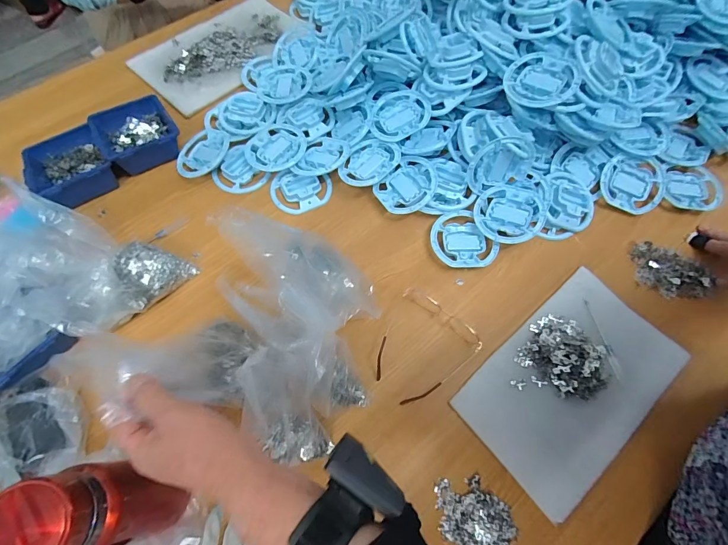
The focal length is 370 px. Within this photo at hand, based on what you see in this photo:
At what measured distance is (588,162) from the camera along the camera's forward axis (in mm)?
648

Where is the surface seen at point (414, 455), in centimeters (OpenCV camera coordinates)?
(6.6, 23.8, 48.5)

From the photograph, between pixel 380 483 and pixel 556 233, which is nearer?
pixel 380 483

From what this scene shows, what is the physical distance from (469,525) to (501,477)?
0.070m

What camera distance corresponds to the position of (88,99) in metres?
0.798

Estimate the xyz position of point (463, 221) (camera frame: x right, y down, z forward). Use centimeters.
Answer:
(16.7, -8.6, 62.2)

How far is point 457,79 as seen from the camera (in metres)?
0.618

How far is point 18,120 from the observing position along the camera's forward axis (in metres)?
0.779

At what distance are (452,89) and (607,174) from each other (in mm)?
304

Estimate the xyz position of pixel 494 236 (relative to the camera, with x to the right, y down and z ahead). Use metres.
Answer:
(0.208, -0.058, 0.593)

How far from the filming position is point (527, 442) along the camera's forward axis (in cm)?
49.8

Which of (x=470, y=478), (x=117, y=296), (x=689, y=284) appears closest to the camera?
(x=470, y=478)

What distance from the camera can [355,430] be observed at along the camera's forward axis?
0.494 m

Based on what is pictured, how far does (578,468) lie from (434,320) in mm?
264

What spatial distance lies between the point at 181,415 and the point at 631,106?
0.775 meters

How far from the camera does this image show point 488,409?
510 millimetres

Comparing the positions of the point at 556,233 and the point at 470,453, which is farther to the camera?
the point at 556,233

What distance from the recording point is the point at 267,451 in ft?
1.538

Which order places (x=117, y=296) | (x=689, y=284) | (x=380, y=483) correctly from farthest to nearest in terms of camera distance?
(x=689, y=284) > (x=117, y=296) > (x=380, y=483)

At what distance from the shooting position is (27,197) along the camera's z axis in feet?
1.854

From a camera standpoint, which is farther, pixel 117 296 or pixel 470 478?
pixel 117 296

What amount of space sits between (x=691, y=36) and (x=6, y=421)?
120.8cm

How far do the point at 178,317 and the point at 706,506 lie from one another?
67.7 centimetres
